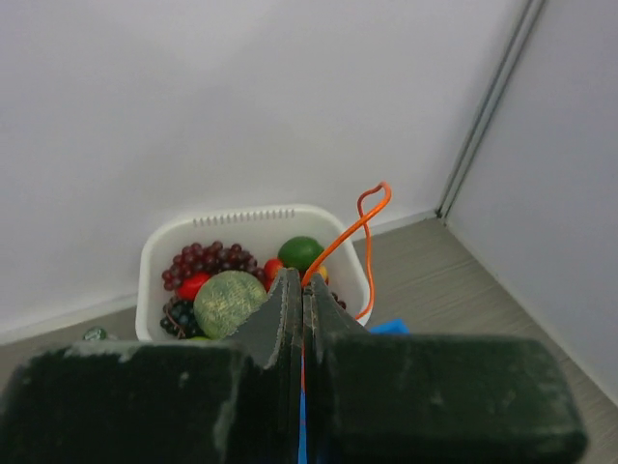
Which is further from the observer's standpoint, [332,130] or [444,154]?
[444,154]

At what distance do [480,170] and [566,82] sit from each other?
242 mm

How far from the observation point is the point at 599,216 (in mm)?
630

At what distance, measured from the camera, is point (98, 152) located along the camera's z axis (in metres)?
0.521

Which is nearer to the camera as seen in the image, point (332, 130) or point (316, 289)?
point (316, 289)

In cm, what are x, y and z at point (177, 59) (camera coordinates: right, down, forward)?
(-17.0, -22.4, 48.2)

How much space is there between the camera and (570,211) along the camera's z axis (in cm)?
67.2

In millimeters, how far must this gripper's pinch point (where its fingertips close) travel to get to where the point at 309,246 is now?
558

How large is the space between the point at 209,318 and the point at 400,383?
58.9cm

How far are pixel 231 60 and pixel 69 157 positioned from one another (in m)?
0.256

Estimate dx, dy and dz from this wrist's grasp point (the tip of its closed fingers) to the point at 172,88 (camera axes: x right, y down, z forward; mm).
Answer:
(-181, -213, 356)

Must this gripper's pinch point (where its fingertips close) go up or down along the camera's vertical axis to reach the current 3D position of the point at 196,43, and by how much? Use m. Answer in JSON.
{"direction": "up", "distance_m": 0.260}

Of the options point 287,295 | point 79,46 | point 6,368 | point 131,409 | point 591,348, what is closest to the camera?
point 131,409

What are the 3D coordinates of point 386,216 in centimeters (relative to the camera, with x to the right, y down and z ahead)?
(18.3, -4.3, 90.5)

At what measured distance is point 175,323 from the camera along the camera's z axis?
60.1 cm

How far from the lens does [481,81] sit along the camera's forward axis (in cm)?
73.2

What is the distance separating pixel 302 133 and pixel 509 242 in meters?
0.506

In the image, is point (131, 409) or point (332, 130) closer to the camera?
point (131, 409)

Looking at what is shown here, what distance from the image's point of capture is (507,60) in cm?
69.5

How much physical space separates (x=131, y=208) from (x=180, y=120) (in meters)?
0.169

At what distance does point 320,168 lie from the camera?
715 millimetres

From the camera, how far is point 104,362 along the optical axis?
1.30 inches

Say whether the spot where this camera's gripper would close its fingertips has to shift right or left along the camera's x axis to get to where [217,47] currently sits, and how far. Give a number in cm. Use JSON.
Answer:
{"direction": "left", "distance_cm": 11.7}

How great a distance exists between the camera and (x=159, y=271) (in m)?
0.638

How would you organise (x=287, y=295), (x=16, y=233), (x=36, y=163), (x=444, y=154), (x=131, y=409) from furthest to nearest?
(x=444, y=154) > (x=16, y=233) > (x=36, y=163) > (x=287, y=295) > (x=131, y=409)

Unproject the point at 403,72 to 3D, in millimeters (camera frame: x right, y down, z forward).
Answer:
(158, -275, 640)

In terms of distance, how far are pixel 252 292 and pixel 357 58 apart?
1.319 feet
